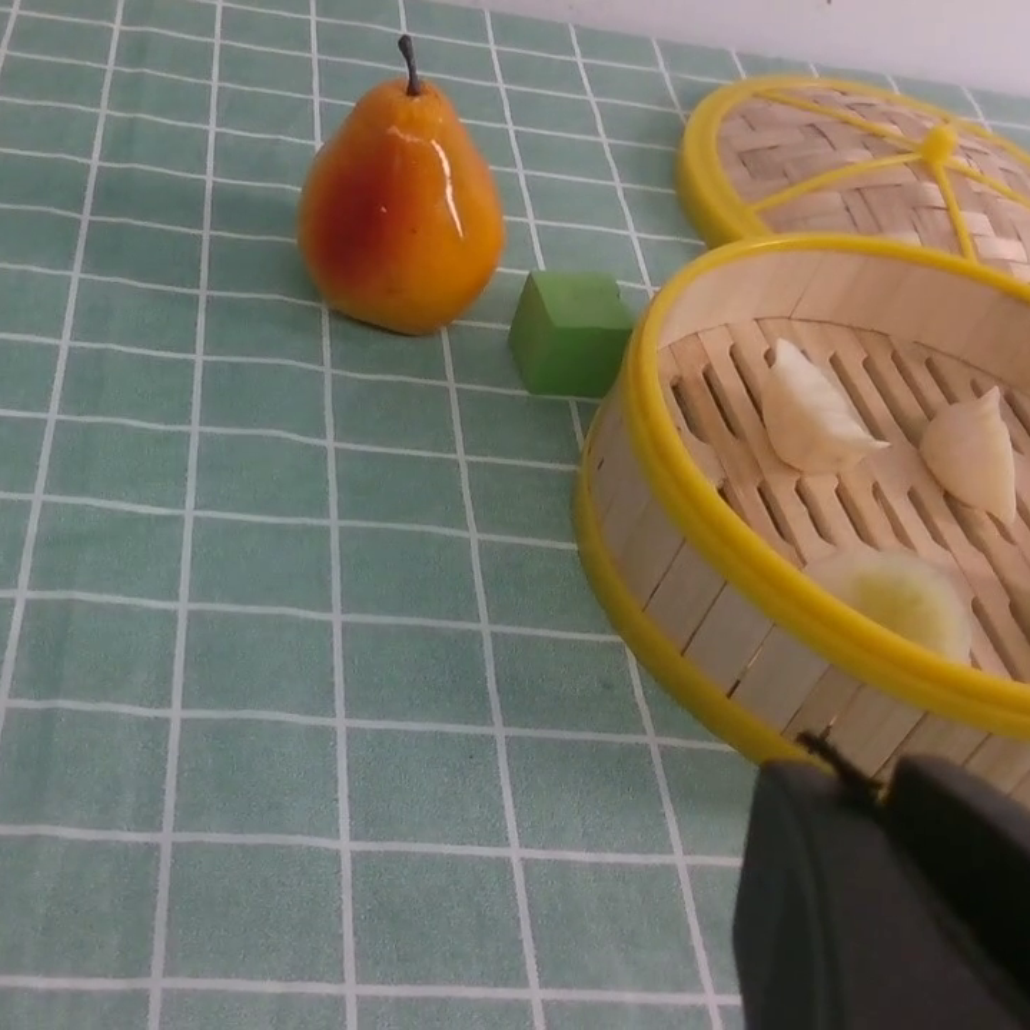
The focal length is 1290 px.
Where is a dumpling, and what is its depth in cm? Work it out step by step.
Position in the image: (818, 438)
Opposite edges: (771, 373), (846, 467)
Size in the image = sqrt((846 - 771)^2 + (467 - 373)^2) = 120 px
Real size ≈ 4.2 cm
Depth = focal length * real size / size in the image = 1290 * 4.2 / 120 = 45.1 cm
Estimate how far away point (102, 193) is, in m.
0.535
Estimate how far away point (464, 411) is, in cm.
48.0
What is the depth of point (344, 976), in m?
0.323
